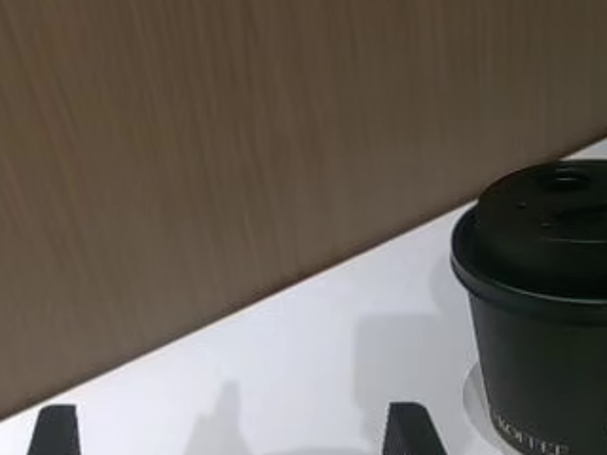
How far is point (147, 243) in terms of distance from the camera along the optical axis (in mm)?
370

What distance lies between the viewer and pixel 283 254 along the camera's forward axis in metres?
0.424

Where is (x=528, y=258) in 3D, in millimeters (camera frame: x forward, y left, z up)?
(232, -66, -10)

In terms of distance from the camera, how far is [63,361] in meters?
0.359

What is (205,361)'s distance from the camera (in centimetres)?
36.8

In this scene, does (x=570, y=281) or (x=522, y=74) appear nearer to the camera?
(x=570, y=281)

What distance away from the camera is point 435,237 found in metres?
0.466

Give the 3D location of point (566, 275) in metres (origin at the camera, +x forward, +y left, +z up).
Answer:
(0.229, -0.076, -0.014)

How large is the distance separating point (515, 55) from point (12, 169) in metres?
0.317

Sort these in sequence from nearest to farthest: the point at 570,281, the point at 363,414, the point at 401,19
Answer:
1. the point at 570,281
2. the point at 363,414
3. the point at 401,19

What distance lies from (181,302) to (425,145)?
17.9 centimetres

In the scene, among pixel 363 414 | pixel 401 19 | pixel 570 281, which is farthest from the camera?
pixel 401 19

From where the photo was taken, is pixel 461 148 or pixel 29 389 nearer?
pixel 29 389

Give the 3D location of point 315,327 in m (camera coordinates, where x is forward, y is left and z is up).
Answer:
(0.389, -0.006, -0.052)

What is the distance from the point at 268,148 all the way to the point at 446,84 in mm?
126

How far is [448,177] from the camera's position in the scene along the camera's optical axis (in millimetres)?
483

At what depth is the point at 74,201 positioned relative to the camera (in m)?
0.342

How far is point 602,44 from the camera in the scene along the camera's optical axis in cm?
52.5

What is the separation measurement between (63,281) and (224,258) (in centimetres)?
9.0

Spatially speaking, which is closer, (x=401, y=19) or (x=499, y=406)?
(x=499, y=406)

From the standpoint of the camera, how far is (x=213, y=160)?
0.381 m

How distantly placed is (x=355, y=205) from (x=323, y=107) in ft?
0.213

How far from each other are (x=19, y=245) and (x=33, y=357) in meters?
0.058
